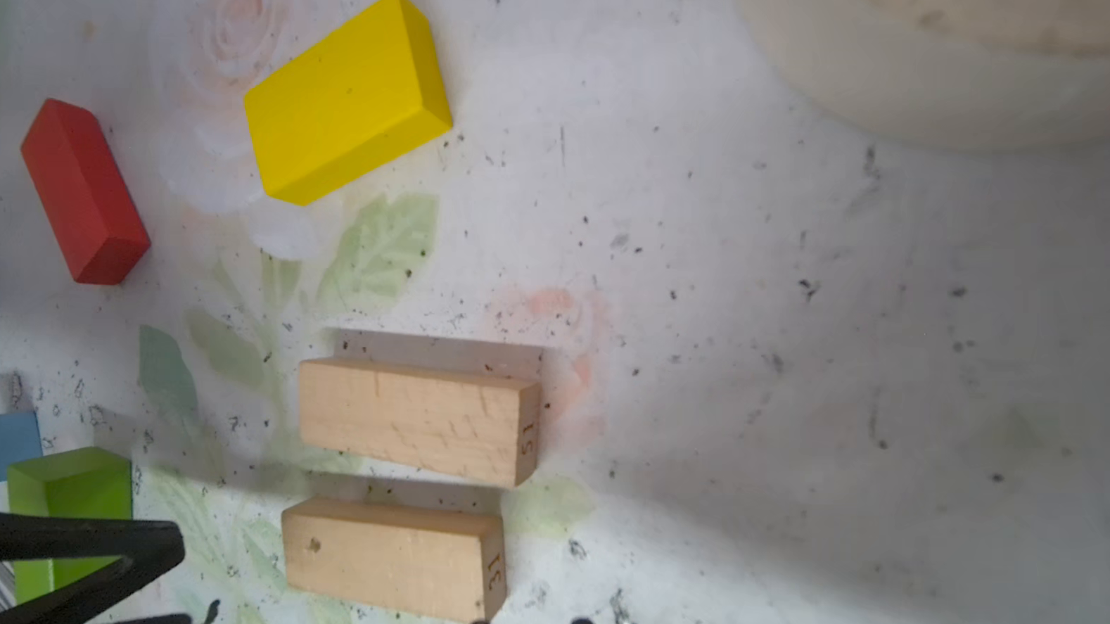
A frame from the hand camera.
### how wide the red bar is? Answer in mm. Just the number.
32

